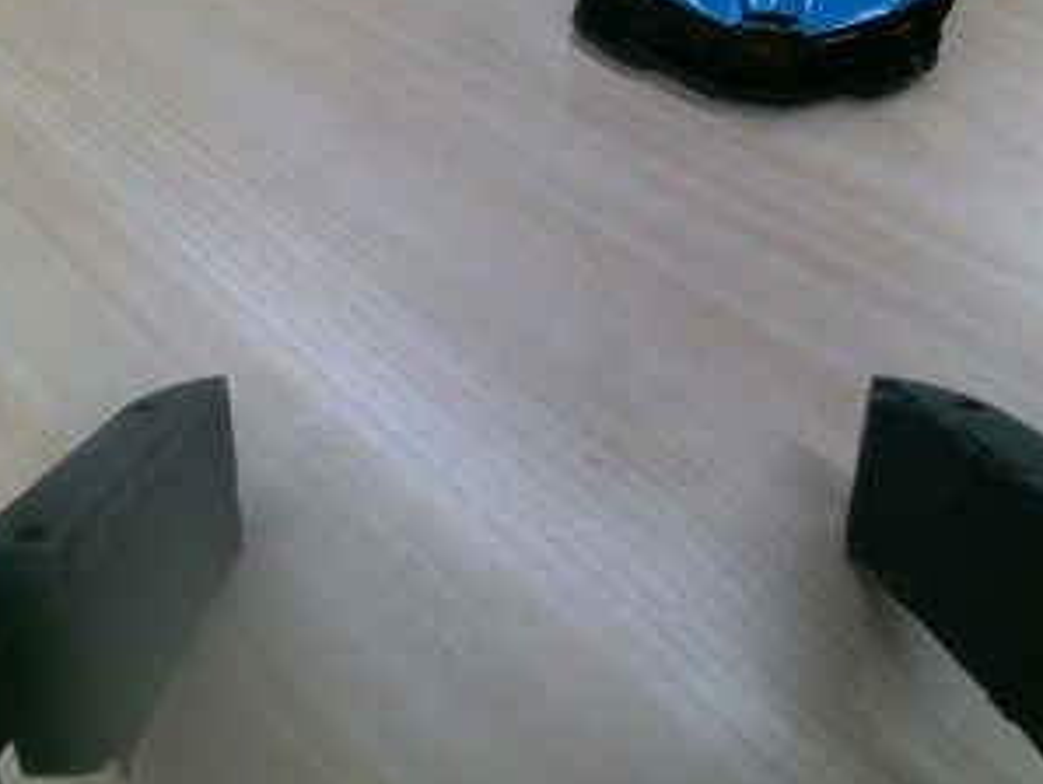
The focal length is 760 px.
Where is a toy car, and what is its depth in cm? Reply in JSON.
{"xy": [782, 29], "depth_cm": 12.7}
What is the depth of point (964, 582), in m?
0.07
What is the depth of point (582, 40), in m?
0.15
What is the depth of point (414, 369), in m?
0.11
